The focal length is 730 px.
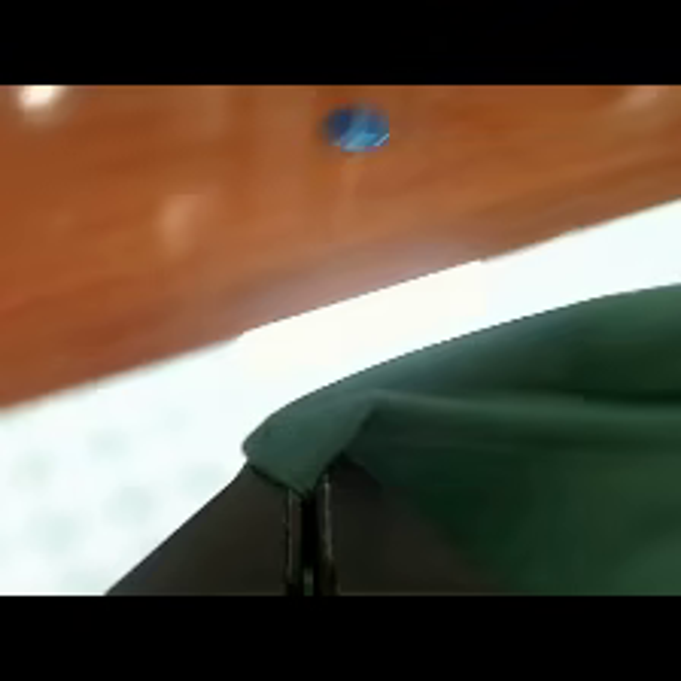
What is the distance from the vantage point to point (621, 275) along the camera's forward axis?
3.364 feet

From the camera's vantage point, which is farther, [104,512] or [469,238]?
[469,238]

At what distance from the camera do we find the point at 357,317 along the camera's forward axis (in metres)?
0.923

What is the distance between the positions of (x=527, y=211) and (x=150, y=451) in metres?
0.608

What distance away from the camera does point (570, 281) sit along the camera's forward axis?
100.7cm

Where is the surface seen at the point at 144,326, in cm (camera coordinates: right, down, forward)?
(-20.0, -3.0, 84.8)

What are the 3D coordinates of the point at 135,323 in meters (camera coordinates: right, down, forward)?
(-0.210, -0.033, 0.843)

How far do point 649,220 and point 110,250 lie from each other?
0.798 metres

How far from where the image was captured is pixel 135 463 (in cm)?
76.1

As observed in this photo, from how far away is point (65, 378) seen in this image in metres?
0.823

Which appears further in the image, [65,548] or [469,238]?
[469,238]

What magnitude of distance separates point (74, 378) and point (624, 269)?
75.4cm

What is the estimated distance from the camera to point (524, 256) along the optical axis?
1.027m

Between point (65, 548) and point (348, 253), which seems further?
point (348, 253)

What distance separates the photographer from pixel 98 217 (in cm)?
80.2

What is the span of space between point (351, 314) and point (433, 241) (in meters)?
0.155

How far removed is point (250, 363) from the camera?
0.860m

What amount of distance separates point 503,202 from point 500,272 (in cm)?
9.5

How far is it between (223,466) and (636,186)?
74.5 cm

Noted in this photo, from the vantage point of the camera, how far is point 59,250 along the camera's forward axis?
0.795m

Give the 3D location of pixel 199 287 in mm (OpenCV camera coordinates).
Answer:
(-139, -77, 862)
